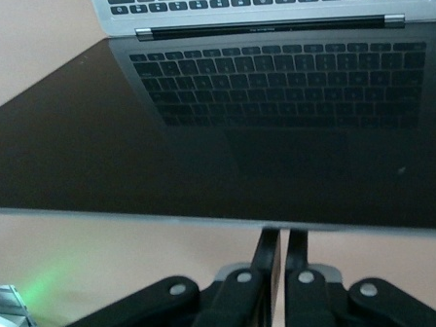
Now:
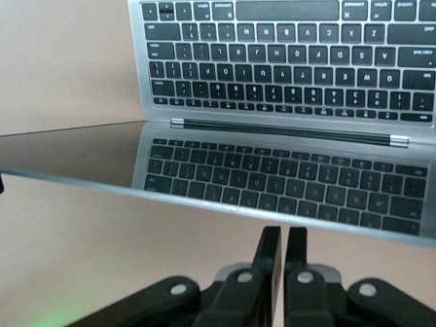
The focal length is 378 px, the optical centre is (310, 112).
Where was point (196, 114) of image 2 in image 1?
[163, 20]
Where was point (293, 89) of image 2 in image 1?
out of view
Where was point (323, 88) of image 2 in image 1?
out of view
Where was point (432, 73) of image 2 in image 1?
out of view
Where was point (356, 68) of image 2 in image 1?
out of view
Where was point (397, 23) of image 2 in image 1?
out of view
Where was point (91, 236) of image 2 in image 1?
hidden
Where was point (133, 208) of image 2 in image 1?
hidden
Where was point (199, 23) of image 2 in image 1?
out of view
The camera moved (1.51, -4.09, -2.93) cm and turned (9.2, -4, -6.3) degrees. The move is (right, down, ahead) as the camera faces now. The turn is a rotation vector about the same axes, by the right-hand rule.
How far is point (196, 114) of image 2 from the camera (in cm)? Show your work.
Same point in image 1: (163, 20)
Lens distortion: small
Corrected for the turn = (163, 20) rotated by (-9.2, 4, 6.3) degrees = (203, 70)
Parallax in y = 70 - 114 = -44 px
Pixels from centre = 70 - 112 = -42 px
Depth = (focal length * move down - pixels from centre * move ahead) / parallax = (378 * (-4.09) - (-42) * (-2.93)) / (-44) = (-1546.02 - 123.06) / (-44) = -1669.08 / (-44) = 37.9 cm
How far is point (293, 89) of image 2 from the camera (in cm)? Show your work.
Same point in image 1: out of view, so can't triangulate
Depth by eye: about 34.2 cm
